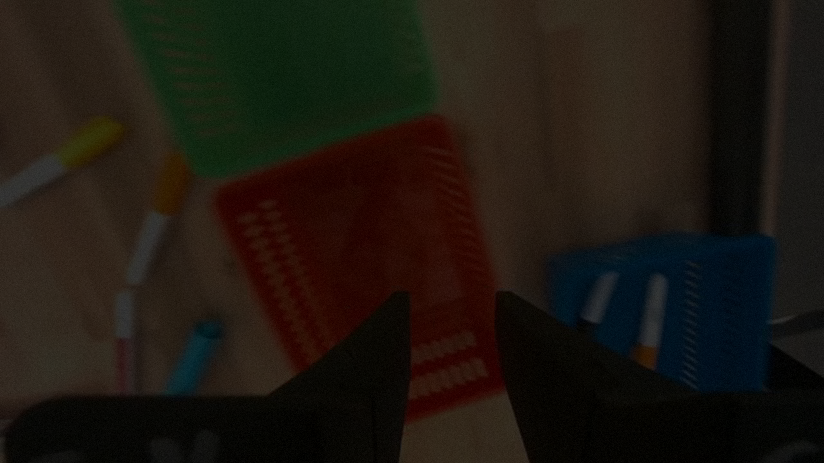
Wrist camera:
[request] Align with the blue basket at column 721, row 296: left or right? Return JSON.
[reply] {"value": "right"}
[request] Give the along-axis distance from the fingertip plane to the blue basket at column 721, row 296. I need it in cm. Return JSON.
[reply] {"value_cm": 12.4}
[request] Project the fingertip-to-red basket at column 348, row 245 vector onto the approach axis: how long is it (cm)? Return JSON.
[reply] {"value_cm": 13.8}
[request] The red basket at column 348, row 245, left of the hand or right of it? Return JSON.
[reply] {"value": "left"}
